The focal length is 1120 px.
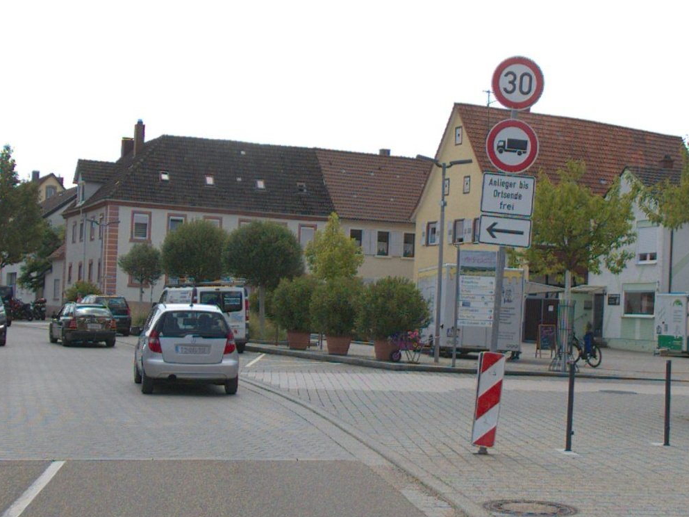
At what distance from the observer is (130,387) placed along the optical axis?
854 inches

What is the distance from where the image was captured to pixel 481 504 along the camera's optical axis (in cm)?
887

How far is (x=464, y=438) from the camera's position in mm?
13976

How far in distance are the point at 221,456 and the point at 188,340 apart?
8.35 m

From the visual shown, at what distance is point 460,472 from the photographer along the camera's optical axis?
10676 millimetres

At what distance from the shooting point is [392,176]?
7881 centimetres

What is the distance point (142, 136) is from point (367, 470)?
67441mm

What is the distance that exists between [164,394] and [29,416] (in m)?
4.30

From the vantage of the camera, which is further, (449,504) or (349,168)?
(349,168)

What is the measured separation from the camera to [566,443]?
13.5m

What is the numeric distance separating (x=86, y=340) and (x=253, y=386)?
15.9 metres

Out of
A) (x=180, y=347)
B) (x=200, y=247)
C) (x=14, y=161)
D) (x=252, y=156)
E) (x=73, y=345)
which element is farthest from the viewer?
(x=252, y=156)

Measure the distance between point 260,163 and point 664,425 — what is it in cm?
6028

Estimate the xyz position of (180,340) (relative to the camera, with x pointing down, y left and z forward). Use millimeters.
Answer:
(1375, 2887, 19728)

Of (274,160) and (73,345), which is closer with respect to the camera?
(73,345)

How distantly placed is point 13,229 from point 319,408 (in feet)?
177

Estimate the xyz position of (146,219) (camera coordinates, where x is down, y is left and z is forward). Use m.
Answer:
(-2.34, 12.33, 69.72)

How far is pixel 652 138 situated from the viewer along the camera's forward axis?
71.1 metres

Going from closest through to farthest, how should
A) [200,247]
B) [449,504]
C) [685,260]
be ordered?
[449,504]
[200,247]
[685,260]

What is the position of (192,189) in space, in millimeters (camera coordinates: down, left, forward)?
(-4197, 9754, 71772)

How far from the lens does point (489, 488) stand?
32.0 ft

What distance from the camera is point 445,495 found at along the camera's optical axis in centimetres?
923
